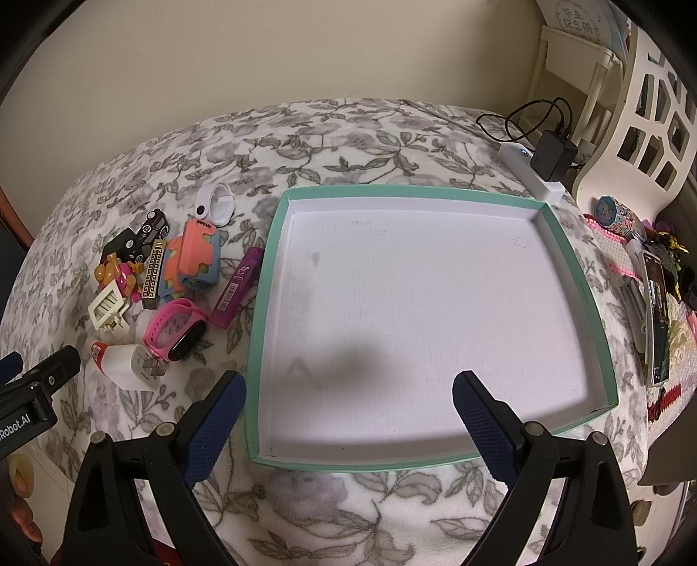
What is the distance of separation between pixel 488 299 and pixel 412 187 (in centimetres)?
12.6

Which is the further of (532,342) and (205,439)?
(532,342)

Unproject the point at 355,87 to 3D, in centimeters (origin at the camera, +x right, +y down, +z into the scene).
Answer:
(1.6, -43.0, 41.8)

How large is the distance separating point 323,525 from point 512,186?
412mm

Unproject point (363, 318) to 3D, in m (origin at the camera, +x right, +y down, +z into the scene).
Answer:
(0.013, 0.015, 0.201)

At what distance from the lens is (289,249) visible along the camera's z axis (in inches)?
9.27

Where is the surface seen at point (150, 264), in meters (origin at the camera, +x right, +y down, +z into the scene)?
(-0.197, -0.035, 0.214)

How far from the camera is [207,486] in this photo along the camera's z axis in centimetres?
13.9

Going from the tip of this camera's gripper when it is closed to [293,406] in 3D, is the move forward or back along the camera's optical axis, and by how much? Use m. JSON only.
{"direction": "forward", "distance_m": 0.042}

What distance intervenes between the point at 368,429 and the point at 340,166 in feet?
0.928

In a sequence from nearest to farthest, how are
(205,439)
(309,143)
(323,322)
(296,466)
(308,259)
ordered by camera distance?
(205,439) → (296,466) → (323,322) → (308,259) → (309,143)

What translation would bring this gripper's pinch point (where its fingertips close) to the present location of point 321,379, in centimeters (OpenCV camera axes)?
(-1.9, 2.0, 5.1)

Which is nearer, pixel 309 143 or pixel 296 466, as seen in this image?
pixel 296 466

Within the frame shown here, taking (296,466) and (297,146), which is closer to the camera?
(296,466)

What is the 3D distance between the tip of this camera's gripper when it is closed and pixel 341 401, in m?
0.055

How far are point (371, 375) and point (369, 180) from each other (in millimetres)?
217

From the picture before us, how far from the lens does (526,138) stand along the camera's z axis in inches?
14.72

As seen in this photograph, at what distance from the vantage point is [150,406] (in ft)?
0.553

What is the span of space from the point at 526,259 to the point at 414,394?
0.590 ft

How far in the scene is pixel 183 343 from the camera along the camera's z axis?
0.598 feet

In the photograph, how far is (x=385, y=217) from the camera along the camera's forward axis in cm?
25.1

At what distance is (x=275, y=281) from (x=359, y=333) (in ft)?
0.262

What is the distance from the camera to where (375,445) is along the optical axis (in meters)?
0.157

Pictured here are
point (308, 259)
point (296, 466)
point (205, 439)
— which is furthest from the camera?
point (308, 259)

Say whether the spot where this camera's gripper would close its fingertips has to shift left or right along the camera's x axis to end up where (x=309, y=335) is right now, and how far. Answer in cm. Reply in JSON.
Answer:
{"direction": "left", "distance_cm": 2.9}

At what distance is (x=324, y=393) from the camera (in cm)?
17.5

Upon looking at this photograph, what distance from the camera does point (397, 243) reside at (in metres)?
0.234
